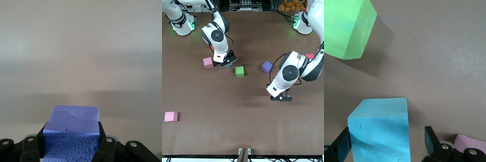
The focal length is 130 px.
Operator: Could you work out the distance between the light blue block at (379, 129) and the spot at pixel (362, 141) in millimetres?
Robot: Approx. 22 mm
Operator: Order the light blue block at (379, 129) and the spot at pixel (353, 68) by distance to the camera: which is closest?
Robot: The light blue block at (379, 129)
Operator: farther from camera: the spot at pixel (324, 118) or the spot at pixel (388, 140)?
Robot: The spot at pixel (324, 118)
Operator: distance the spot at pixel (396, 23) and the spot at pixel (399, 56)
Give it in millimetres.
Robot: Approx. 43 mm
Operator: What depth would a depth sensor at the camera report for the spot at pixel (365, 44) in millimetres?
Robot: Approx. 167 mm
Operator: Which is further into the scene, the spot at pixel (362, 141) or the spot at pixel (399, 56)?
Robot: The spot at pixel (399, 56)
